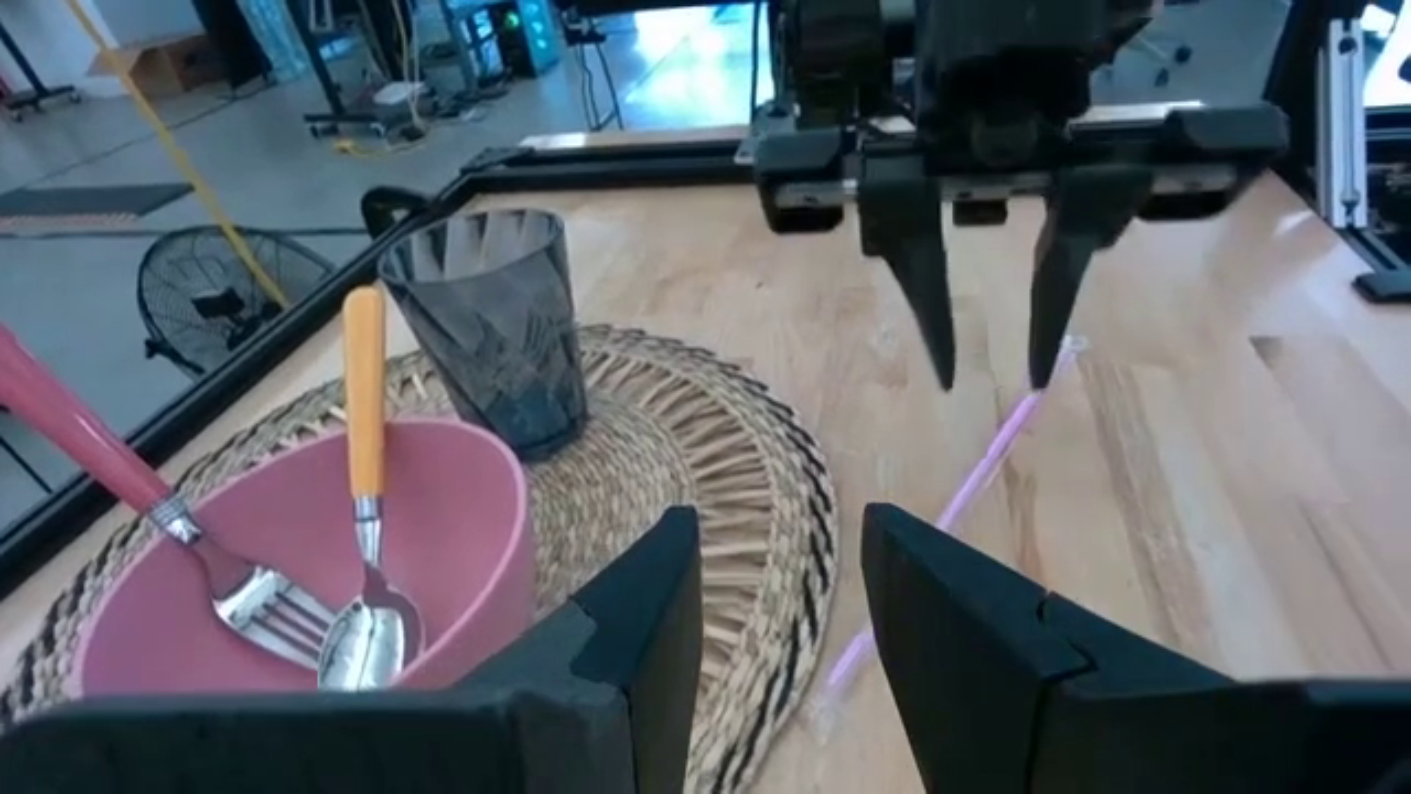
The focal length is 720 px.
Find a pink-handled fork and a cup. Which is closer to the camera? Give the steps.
Pink-handled fork: pixel (133, 486), depth ≈ 26.1 cm
Cup: pixel (497, 320), depth ≈ 33.0 cm
Compare the depths: 26.1 < 33.0
Closer: pink-handled fork
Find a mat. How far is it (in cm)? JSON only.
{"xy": [706, 444], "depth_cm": 38.4}
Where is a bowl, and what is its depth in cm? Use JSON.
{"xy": [334, 554], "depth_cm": 30.7}
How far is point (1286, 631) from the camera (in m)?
0.265
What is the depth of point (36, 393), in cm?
24.7
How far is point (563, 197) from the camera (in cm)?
70.6
